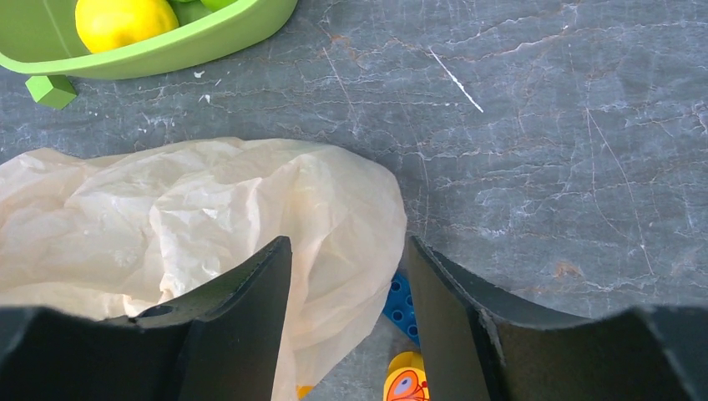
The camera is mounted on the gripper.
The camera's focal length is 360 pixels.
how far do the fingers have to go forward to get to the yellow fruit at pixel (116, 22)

Approx. 20.5 cm.

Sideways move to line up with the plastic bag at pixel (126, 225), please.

It comes to 12.9 cm to the left.

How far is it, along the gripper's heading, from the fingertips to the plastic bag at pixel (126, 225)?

3.8 cm ahead.

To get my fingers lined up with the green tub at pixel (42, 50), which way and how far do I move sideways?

My estimate is 27.3 cm to the left.

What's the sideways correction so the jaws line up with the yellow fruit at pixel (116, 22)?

Probably 18.4 cm to the left.

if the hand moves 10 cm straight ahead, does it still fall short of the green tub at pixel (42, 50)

Yes

